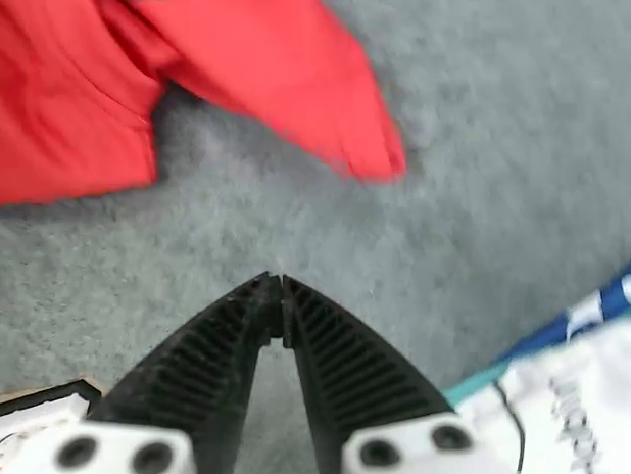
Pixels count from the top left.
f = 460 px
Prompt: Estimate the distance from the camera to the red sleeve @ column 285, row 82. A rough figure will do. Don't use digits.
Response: twenty centimetres

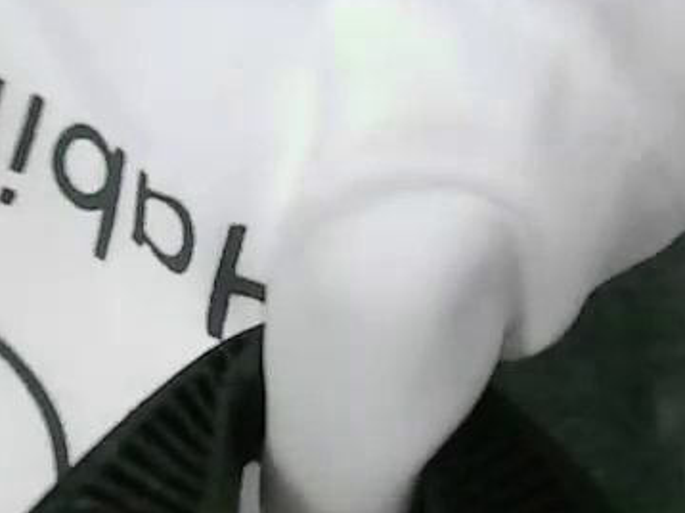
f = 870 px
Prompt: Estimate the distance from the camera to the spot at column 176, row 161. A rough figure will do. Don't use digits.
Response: fourteen centimetres

